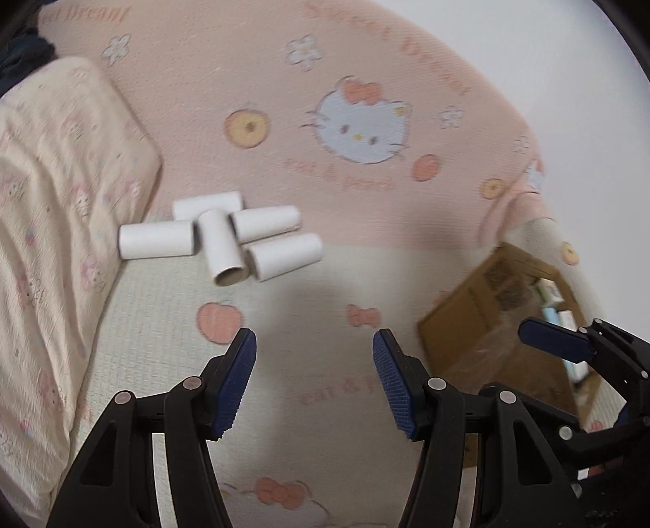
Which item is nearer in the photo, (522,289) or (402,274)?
(522,289)

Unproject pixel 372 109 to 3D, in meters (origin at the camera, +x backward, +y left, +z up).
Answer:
(-0.369, -0.083, 0.263)

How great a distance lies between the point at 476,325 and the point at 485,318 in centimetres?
1.5

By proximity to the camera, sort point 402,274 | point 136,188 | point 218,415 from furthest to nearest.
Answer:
point 402,274
point 136,188
point 218,415

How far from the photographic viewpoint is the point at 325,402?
0.254m

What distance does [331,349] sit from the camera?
30.0 cm

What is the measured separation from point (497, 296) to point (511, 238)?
0.350 meters

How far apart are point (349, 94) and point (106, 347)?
480 millimetres

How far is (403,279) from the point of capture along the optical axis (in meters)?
0.436

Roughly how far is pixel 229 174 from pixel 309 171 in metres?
0.131

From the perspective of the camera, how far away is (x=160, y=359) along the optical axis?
21.2cm

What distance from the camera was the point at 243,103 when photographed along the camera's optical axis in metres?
0.307

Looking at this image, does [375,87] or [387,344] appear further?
[375,87]

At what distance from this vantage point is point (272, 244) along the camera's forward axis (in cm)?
32.1

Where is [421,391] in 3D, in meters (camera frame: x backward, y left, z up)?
(-0.073, -0.032, -0.042)

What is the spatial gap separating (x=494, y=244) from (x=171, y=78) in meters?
0.741

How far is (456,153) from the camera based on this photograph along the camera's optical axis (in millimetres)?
453

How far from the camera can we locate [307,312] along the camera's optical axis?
32.3 cm

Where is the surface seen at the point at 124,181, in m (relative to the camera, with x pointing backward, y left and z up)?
(-0.250, 0.267, 0.112)

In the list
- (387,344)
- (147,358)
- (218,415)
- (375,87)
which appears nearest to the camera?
(218,415)

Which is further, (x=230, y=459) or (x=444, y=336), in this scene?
(x=444, y=336)

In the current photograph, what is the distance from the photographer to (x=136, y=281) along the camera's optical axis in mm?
249

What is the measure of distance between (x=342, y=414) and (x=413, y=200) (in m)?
0.423
